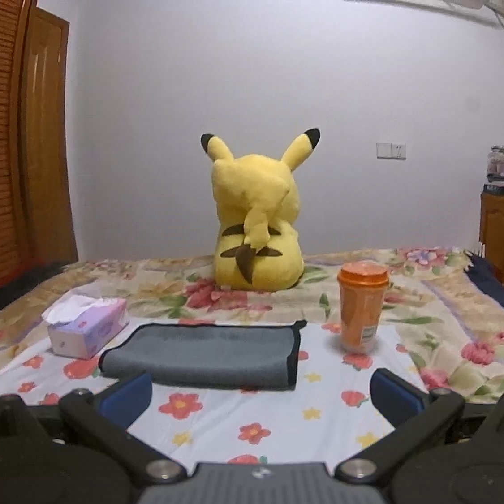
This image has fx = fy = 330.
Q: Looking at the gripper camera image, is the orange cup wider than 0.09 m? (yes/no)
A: no
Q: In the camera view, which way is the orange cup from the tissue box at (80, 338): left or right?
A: right
